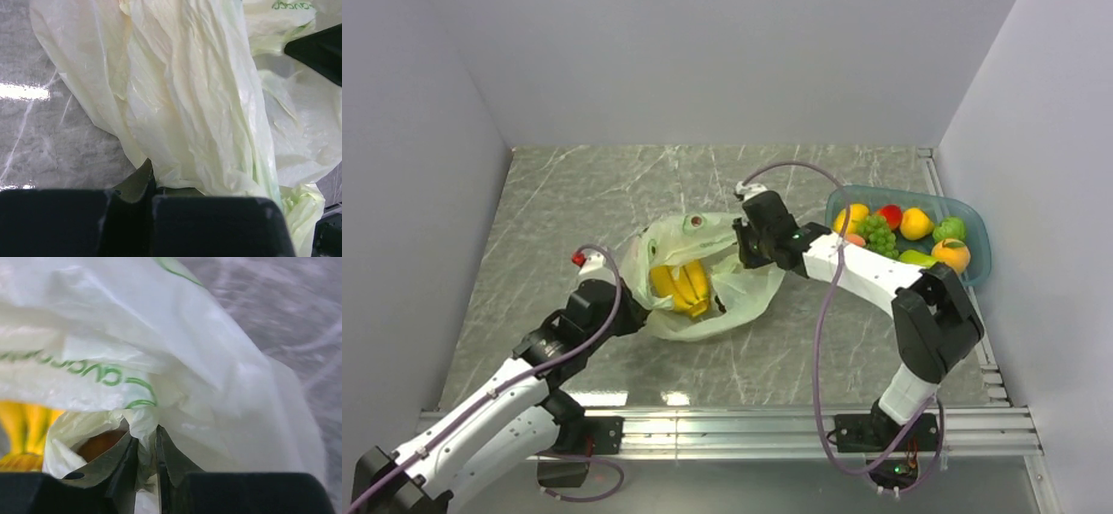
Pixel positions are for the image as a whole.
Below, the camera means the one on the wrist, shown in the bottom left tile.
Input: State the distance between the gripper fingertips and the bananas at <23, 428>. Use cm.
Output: 14.8 centimeters
